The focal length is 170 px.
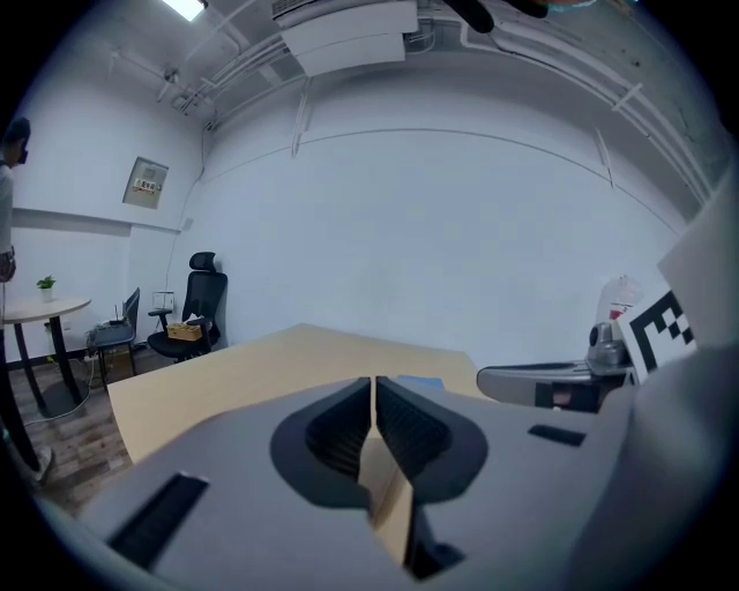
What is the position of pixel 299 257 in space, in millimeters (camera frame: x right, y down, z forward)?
(-454, -235, 1048)

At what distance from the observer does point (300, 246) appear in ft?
3.421

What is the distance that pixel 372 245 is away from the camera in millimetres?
950

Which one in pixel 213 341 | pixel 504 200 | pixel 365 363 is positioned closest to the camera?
pixel 365 363

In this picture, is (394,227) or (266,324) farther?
(266,324)

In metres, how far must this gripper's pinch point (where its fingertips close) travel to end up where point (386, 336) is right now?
0.860

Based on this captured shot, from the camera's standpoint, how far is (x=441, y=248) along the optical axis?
874 mm

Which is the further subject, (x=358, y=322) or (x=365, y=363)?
(x=358, y=322)

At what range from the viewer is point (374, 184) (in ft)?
3.050

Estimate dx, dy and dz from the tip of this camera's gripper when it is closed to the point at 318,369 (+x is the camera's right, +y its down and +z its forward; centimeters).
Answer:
(-16.3, 16.8, 36.6)

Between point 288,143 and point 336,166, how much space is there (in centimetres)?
56.4

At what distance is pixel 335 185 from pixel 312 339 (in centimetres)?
92.6

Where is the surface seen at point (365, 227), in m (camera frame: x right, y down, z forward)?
(-0.032, -0.382, 0.953)

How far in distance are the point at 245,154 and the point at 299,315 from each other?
5.250ft

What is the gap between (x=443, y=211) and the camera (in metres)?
0.860

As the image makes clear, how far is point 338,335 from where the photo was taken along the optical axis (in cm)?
83.5

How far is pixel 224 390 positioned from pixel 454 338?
37.99 inches

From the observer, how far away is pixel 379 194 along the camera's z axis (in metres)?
0.927

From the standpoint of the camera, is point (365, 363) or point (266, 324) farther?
point (266, 324)

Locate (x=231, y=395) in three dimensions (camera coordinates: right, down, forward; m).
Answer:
(-0.297, 0.215, 0.280)

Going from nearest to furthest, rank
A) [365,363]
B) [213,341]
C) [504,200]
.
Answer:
[365,363] → [504,200] → [213,341]

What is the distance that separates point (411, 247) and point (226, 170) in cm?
191.1

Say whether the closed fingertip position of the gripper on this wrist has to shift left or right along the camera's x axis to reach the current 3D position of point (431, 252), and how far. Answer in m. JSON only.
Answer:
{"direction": "right", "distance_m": 0.313}

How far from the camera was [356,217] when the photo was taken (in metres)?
0.962

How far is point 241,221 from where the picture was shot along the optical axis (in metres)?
1.152

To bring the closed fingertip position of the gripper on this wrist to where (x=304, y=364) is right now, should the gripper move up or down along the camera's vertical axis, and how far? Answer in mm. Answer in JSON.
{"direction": "down", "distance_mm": 161}

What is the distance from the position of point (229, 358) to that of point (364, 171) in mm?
1149
